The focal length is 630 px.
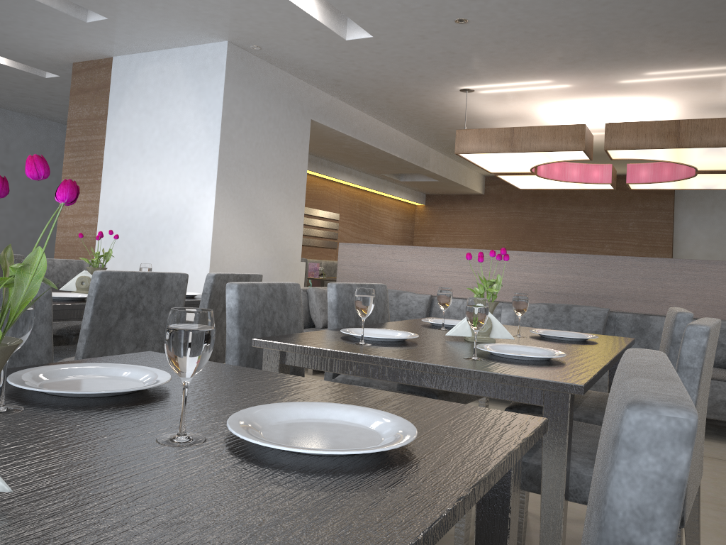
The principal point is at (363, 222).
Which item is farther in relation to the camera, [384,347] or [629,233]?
[629,233]

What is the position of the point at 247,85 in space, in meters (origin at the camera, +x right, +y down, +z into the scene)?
(-0.95, -1.12, 5.12)

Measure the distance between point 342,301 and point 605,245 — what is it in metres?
8.65

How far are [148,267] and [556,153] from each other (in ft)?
12.7

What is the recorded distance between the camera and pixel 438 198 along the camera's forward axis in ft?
37.3

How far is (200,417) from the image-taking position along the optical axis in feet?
2.51

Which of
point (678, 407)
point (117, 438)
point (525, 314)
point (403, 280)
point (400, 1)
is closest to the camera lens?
point (678, 407)

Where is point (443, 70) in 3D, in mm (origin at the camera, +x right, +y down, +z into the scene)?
(678, -1285, 5284)

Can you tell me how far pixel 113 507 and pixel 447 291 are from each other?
5.41 feet

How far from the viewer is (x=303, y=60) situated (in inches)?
207

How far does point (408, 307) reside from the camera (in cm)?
479

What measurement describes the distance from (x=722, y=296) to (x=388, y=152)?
13.7ft

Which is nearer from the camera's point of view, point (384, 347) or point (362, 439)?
point (362, 439)

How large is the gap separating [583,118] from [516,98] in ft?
3.30

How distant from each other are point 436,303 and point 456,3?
2182mm

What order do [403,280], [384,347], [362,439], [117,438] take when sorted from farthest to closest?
[403,280] → [384,347] → [362,439] → [117,438]

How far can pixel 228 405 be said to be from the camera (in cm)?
84

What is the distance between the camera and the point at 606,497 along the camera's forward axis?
39cm

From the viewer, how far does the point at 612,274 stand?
4410 millimetres

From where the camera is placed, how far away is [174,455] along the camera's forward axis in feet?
2.03

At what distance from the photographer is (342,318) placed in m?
2.25

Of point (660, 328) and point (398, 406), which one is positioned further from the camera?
point (660, 328)

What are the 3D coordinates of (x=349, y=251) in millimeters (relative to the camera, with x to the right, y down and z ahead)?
(-119, 245, 5411)
